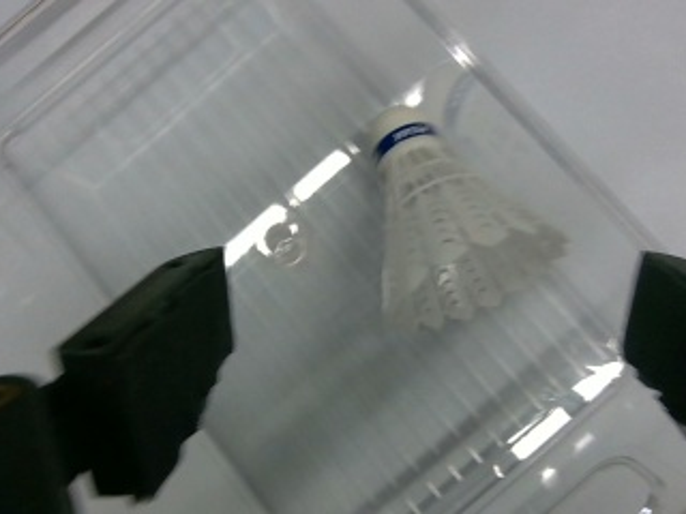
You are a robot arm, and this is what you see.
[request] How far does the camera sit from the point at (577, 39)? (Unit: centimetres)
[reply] About 18.6 centimetres
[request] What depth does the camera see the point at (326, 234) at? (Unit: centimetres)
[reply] About 19.6 centimetres
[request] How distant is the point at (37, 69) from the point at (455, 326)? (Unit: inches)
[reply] About 8.7 inches
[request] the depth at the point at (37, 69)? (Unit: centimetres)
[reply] About 22.5 centimetres
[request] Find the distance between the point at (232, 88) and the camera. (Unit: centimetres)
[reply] About 20.9 centimetres
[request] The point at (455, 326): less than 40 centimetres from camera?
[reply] Yes
